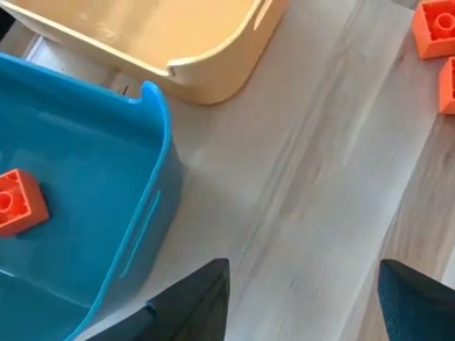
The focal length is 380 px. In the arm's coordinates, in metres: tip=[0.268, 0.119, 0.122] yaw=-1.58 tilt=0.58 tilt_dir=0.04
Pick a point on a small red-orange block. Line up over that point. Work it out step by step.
Small red-orange block: pixel (8, 198)
Spot straight below the gripper: (300, 291)
Error right in the picture ≈ -0.189 m
Error up in the picture ≈ 0.059 m
Picture right, in the arm's axes = (cos(yaw), sin(yaw)) = (cos(-1.58), sin(-1.58)) = (-0.009, -1.000)
Picture up, in the arm's axes = (-sin(yaw), cos(yaw)) = (1.000, -0.009)
Move = error right × picture right + error up × picture up = -0.189 × (-0.009, -1.000) + 0.059 × (1.000, -0.009) = (0.061, 0.188) m
New position = tip + move = (0.268, 0.119) + (0.061, 0.188) = (0.329, 0.307) m
Length of the move = √(0.061² + 0.188²) = 0.198 m
Already lined up (within 0.02 m)? 0.198 ≥ 0.02, so no
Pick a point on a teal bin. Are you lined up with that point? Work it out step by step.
Teal bin: pixel (11, 292)
Spot straight below the gripper: (300, 291)
Error right in the picture ≈ -0.183 m
Error up in the picture ≈ -0.001 m
Picture right, in the arm's axes = (cos(yaw), sin(yaw)) = (cos(-1.58), sin(-1.58)) = (-0.009, -1.000)
Picture up, in the arm's axes = (-sin(yaw), cos(yaw)) = (1.000, -0.009)
Move = error right × picture right + error up × picture up = -0.183 × (-0.009, -1.000) + (-0.001) × (1.000, -0.009) = (0.001, 0.183) m
New position = tip + move = (0.268, 0.119) + (0.001, 0.183) = (0.269, 0.302) m
Length of the move = √(0.001² + 0.183²) = 0.183 m
Lined up (within 0.02 m)? 0.183 ≥ 0.02, so no
